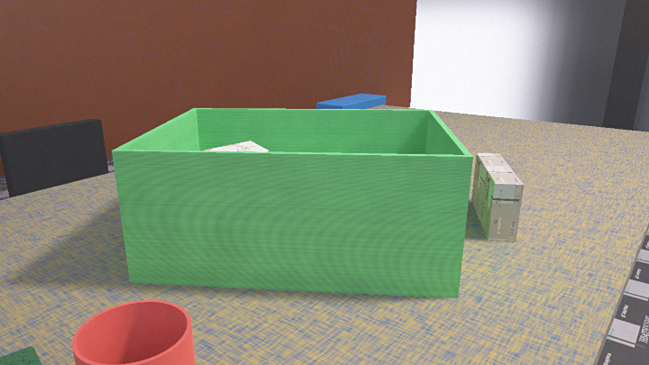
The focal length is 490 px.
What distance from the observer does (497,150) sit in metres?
1.250

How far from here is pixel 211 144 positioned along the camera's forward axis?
2.776ft

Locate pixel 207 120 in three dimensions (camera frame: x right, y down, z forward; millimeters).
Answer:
(-200, -106, 833)

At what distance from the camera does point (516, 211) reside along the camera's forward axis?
0.716m

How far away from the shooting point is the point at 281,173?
21.50 inches

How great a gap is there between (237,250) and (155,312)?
0.185 metres

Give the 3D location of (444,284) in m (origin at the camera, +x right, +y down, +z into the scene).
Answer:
(0.139, 0.118, 0.575)

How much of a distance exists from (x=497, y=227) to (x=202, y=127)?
0.500m

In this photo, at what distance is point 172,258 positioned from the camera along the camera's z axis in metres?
0.588

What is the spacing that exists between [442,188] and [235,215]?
234mm

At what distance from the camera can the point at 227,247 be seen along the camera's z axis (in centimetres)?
57.8

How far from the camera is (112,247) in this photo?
69.9 centimetres

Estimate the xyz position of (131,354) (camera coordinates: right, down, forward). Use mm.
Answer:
(-164, 146, 405)

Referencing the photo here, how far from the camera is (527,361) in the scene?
472 mm

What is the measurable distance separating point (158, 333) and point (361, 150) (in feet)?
1.663

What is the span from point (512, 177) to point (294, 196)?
1.179 feet

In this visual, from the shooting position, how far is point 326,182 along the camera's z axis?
0.546 m
